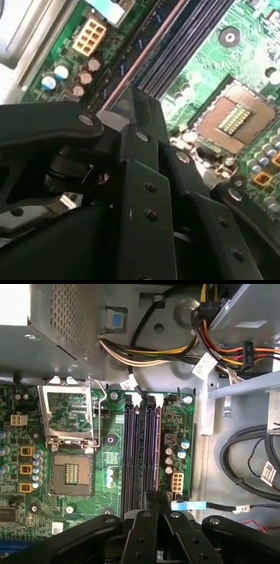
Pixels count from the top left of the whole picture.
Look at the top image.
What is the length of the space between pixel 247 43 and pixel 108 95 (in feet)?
0.29

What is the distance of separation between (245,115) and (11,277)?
0.20 m

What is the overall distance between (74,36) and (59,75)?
0.02 metres

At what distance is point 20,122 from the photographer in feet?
0.31

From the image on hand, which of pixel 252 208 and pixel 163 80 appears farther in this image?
pixel 163 80

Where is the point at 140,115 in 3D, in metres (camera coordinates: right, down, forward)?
(0.000, -0.009, 0.141)

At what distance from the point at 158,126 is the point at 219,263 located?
69mm

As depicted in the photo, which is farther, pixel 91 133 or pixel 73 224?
pixel 91 133

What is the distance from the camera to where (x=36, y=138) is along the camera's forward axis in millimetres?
91

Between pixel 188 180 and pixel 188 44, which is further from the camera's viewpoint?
pixel 188 44

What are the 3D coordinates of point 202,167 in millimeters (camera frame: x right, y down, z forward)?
(41, 18, 252)

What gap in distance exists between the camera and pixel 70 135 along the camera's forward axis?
0.333 feet

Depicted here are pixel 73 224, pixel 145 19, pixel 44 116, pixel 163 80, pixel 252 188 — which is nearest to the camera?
pixel 73 224

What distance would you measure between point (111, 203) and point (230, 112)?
16.1 cm

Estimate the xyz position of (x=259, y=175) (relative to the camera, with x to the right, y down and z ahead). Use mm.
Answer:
(80, 24, 259)

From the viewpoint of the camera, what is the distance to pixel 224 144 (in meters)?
0.25

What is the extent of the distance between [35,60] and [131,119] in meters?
0.11

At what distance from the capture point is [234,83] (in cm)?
22.4

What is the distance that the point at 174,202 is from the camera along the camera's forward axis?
0.348 ft

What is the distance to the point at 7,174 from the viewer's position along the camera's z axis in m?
0.09

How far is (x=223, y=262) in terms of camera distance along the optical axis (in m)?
0.08

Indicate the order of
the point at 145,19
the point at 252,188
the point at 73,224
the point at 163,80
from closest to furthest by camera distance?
the point at 73,224
the point at 145,19
the point at 163,80
the point at 252,188

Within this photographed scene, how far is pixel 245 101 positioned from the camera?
0.23m
